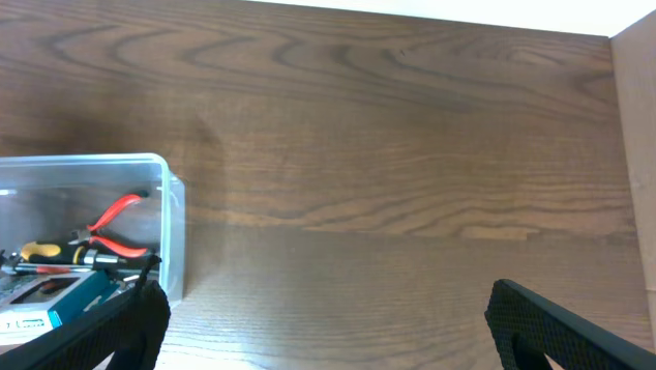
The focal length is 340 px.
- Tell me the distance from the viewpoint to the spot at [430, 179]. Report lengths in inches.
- 19.4 in or so.
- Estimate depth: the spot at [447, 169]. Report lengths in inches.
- It's about 19.6 in away.
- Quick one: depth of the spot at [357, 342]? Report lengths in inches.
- Close to 17.3 in.
